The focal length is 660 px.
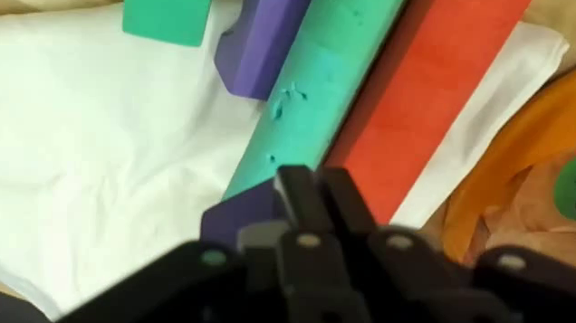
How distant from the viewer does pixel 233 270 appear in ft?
0.38

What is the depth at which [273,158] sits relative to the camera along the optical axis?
12.71 inches

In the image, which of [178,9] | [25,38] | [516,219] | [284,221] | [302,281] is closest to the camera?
[302,281]

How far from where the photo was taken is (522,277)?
0.398ft

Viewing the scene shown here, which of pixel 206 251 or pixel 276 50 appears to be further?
pixel 276 50

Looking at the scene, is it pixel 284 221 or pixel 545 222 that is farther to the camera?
pixel 545 222

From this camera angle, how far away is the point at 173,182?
0.42 metres

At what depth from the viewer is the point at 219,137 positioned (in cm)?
40.4

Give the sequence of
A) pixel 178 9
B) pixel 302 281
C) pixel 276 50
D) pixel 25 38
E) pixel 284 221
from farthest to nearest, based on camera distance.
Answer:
pixel 25 38, pixel 276 50, pixel 178 9, pixel 284 221, pixel 302 281

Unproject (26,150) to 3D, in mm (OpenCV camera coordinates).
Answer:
(-159, -6, 388)

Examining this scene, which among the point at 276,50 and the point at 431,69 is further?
the point at 276,50

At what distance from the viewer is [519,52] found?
1.117 feet

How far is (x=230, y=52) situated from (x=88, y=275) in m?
0.19

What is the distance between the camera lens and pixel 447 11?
27.4 cm

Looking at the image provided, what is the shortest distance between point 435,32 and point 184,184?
0.666ft

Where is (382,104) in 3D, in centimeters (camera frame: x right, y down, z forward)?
(4.0, -2.5, 29.5)

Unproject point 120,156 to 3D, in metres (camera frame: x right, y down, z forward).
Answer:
(-0.103, -0.003, 0.400)

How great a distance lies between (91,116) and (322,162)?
0.467ft

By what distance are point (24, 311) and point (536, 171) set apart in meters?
2.31

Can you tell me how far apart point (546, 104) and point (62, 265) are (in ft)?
1.01

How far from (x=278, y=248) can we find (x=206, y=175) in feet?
0.98

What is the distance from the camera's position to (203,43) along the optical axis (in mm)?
361

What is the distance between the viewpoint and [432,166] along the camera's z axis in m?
0.39
